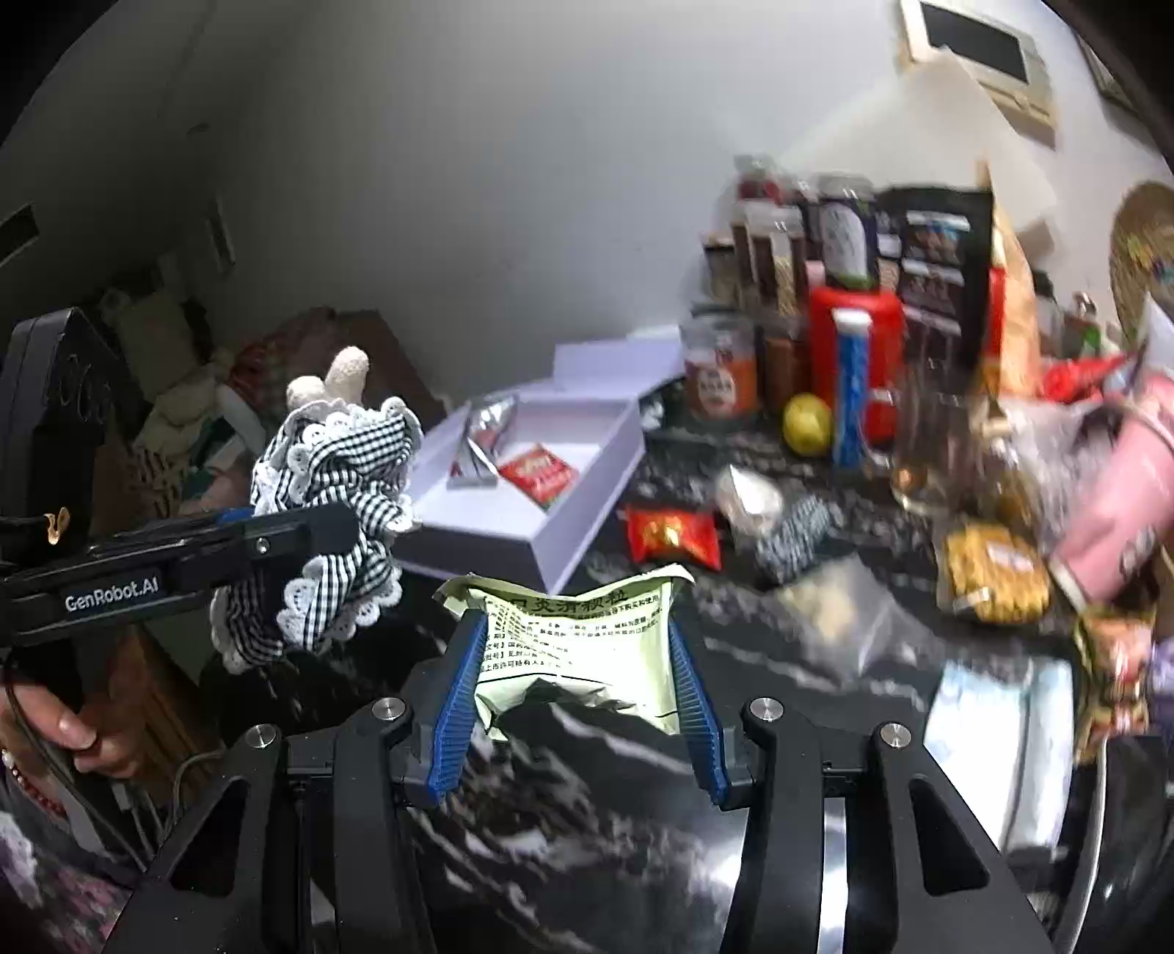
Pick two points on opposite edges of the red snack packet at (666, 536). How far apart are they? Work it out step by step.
True span ≈ 7.1 cm
Endpoints: (625, 533), (719, 541)
Span in pixels = √((719 − 625)² + (541 − 533)²) = 94 px
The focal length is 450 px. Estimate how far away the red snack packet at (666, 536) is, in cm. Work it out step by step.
Depth = focal length × true span / span in pixels = 450 × 7.1 / 94 = 34.0 cm
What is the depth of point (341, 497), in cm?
15.2
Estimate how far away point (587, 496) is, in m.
0.362
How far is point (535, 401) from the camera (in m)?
0.500
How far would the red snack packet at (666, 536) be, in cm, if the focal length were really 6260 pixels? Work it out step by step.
Depth = focal length × true span / span in pixels = 6260 × 7.1 / 94 = 472.8 cm
